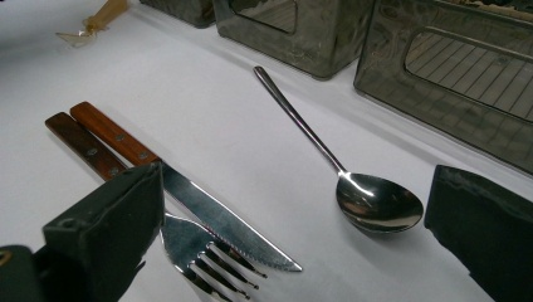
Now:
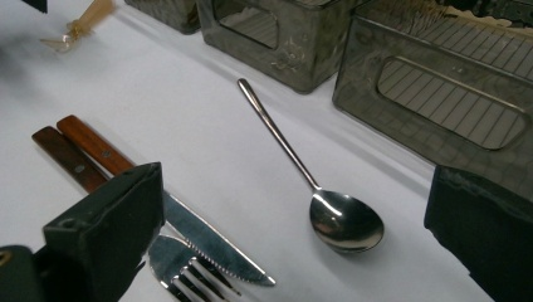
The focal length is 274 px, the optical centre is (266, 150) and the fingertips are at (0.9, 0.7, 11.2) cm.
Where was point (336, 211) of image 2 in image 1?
[367, 192]
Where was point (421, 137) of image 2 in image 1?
[454, 117]
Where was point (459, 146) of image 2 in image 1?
[499, 123]
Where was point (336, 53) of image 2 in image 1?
[356, 37]
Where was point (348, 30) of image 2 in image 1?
[372, 9]
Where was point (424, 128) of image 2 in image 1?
[458, 106]
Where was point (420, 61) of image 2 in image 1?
[457, 29]
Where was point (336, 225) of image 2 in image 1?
[367, 205]
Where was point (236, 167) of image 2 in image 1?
[255, 151]
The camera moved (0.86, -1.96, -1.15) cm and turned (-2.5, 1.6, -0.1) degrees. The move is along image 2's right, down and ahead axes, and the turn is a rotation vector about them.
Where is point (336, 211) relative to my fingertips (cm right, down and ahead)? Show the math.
Match in image 1: (367, 192)
Lens distortion: small
With the camera's turn undone = (367, 192) rotated by (2.5, -1.6, 0.1) degrees = (358, 180)
Disparity in y = 180 − 211 = -31 px
Pixels from centre = 180 − 150 = 30 px
Depth = (focal length × move down − pixels from centre × move ahead) / disparity = (274 × (-1.96) − 30 × (-1.15)) / (-31) = (-537.04 − (-34.5)) / (-31) = -502.54 / (-31) = 16.2 cm
Right of the camera = (x − centre x) × depth / focal length = (336 − 266) × 16.2 / 274 = 4.1 cm
Down from the camera = (y − centre y) × depth / focal length = (211 − 150) × 16.2 / 274 = 3.6 cm
From the fingertips = (right, down, depth) − fingertips = (4.1, 3.6, 16.2) − (0.9, 0.7, 11.2) = (3.2, 2.9, 5.0) cm
Between the fingers? no
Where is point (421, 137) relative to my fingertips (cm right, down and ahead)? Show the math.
Match in image 1: (454, 117)
Lens distortion: small
With the camera's turn undone = (454, 117) rotated by (2.5, -1.6, 0.1) degrees = (444, 106)
Disparity in y = 106 − 137 = -31 px
Pixels from centre = 106 − 150 = -44 px
Depth = (focal length × move down − pixels from centre × move ahead) / disparity = (274 × (-1.96) − (-44) × (-1.15)) / (-31) = (-537.04 − 50.6) / (-31) = -587.64 / (-31) = 19.0 cm
Right of the camera ≈ 10.9 cm
Down from the camera ≈ -0.9 cm
From the fingertips = (right, down, depth) − fingertips = (10.9, -0.9, 19.0) − (0.9, 0.7, 11.2) = (10.0, -1.6, 7.8) cm
Between the fingers? no
